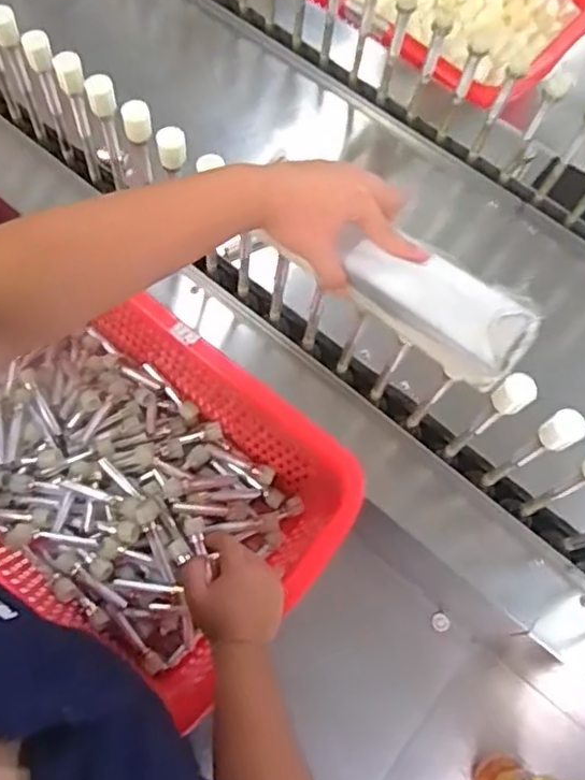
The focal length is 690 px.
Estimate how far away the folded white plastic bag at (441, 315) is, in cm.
56.1
